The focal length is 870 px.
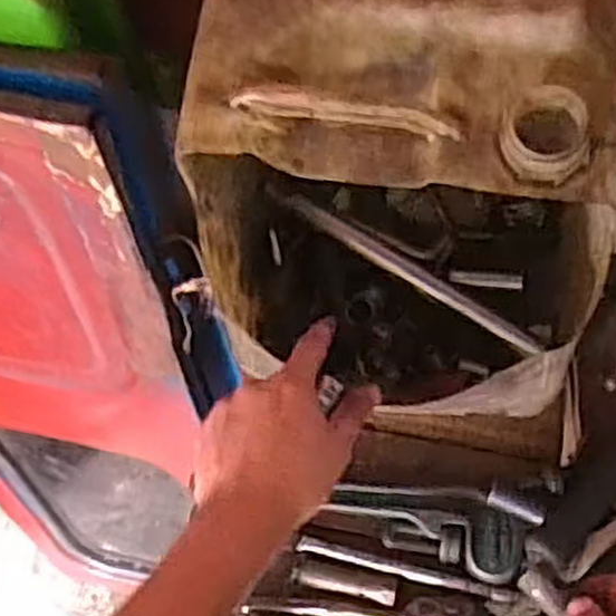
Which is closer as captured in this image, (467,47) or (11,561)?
(467,47)

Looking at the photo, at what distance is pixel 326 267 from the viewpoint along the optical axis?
772 mm

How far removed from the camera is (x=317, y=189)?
2.616 ft

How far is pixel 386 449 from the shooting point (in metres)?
0.77

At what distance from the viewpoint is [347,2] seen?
57.0 cm

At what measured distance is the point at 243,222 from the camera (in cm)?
76.9

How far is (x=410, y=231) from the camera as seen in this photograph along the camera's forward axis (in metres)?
0.78

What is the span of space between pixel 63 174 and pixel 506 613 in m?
0.47

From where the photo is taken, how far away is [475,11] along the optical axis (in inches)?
22.06

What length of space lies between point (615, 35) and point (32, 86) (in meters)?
0.37

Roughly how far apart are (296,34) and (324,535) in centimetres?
40.3

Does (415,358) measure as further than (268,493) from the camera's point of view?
Yes

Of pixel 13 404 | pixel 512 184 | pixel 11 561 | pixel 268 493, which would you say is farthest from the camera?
pixel 11 561

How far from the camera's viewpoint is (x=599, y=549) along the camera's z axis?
0.70 meters

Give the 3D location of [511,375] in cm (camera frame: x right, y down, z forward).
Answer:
(14.3, 4.7, 60.1)

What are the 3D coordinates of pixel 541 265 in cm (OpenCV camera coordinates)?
(21.3, -3.9, 78.1)

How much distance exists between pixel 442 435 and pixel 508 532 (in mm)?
114

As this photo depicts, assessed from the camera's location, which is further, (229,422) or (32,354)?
(32,354)

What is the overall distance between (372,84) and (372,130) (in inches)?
1.54

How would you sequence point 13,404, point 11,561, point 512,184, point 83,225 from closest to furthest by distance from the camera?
point 512,184 < point 83,225 < point 13,404 < point 11,561

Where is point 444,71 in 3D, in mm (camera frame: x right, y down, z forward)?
(88, -150, 561)

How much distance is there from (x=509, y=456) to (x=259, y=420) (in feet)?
1.05

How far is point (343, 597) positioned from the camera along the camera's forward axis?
717mm
